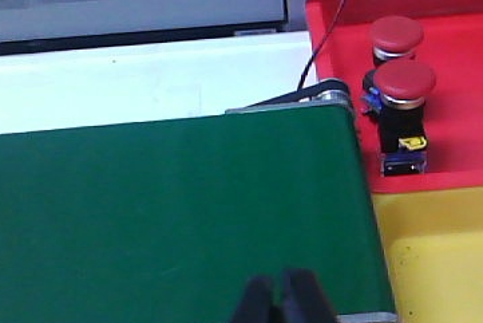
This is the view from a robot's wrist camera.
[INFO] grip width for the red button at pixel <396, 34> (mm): 35
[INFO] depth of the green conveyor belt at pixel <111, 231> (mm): 343
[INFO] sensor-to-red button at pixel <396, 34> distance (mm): 444
